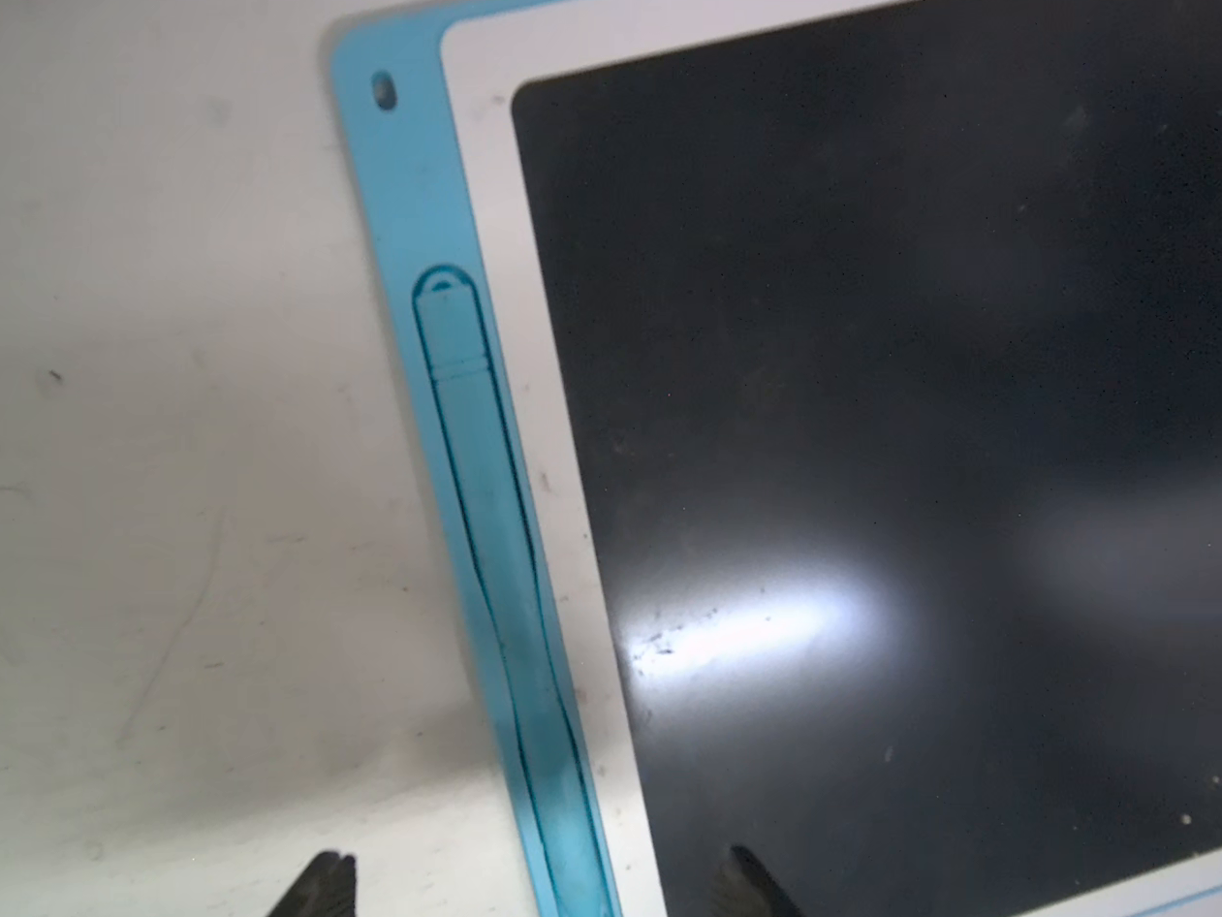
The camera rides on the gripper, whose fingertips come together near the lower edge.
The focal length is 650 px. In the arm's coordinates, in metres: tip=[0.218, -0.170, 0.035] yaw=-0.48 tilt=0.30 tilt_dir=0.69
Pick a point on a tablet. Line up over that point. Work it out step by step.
Tablet: at (931, 280)
Going straight down, the gripper lands at: (519, 769)
Offset right in the image ≈ 0.073 m
Offset up in the image ≈ 0.083 m
Image right, in the arm's axes = (cos(yaw), sin(yaw)) = (cos(-0.48), sin(-0.48)) = (0.887, -0.462)
Image up, in the arm's axes = (-sin(yaw), cos(yaw)) = (0.462, 0.887)
Move = offset right * image right + offset up * image up = 0.073 * (0.887, -0.462) + 0.083 * (0.462, 0.887) = (0.103, 0.040) m
Goal = tip + move = (0.218, -0.170) + (0.103, 0.040) = (0.321, -0.130) m
Length of the move = sqrt(0.103^2 + 0.040^2) = 0.110 m
Lined up to begin with (within 0.02 m)? 0.110 >= 0.02, so no
